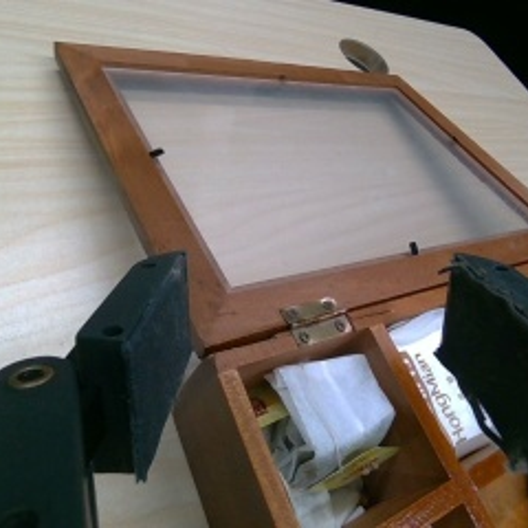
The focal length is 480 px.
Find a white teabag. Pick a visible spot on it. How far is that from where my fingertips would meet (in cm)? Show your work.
Where the fingertips would meet: pixel (322, 291), depth ≈ 11.2 cm
White teabag: pixel (333, 397), depth ≈ 15.8 cm
Ahead = object depth − fingertip depth = 15.8 − 11.2 = 4.6 cm
Right of the fingertips ≈ 0.8 cm
Down from the fingertips ≈ 3.8 cm
Straight-line distance = √(ahead² + right² + down²) = √(4.6² + 0.8² + 3.8²) = 6.0 cm
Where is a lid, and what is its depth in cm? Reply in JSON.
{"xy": [298, 170], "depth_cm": 29.0}
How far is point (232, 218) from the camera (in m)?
0.24
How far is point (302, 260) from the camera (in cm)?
24.9
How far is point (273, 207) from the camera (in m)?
0.26
